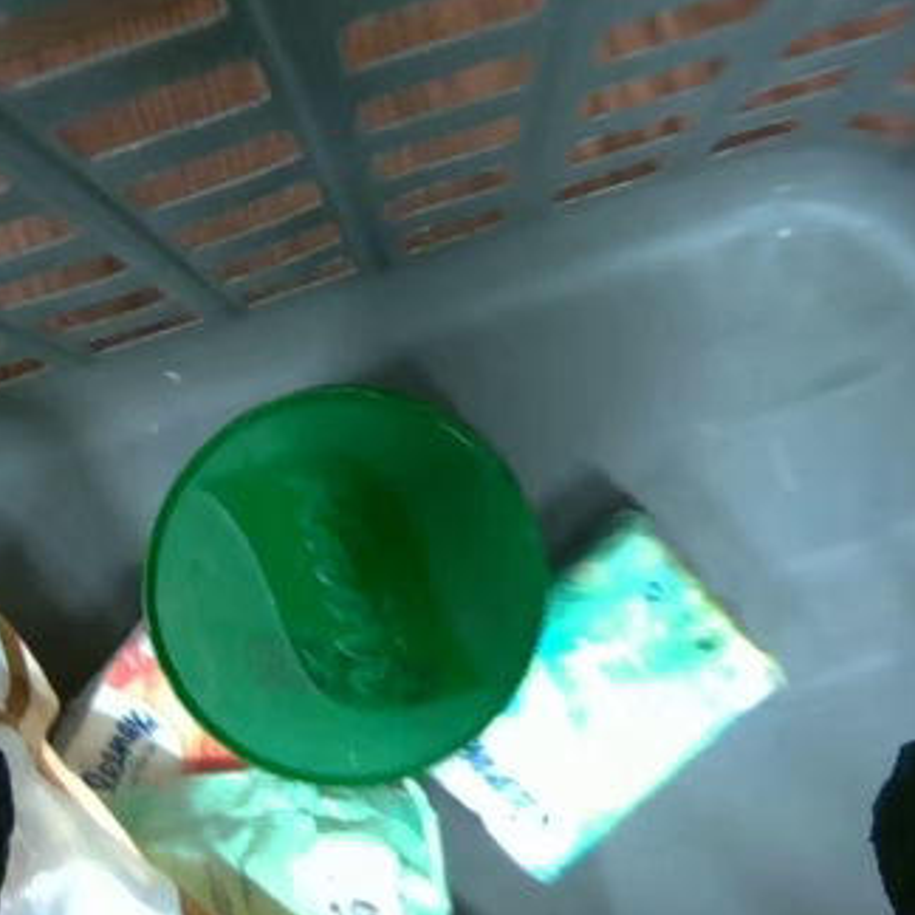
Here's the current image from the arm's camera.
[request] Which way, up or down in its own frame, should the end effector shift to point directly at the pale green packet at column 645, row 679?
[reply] In the end effector's frame, the vertical direction toward the pale green packet at column 645, row 679 is down.
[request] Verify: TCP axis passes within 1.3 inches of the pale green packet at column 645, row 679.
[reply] no
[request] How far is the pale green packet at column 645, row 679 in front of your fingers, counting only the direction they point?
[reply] In the gripper's forward direction, the gap from the tips to the pale green packet at column 645, row 679 measures 9.3 centimeters.
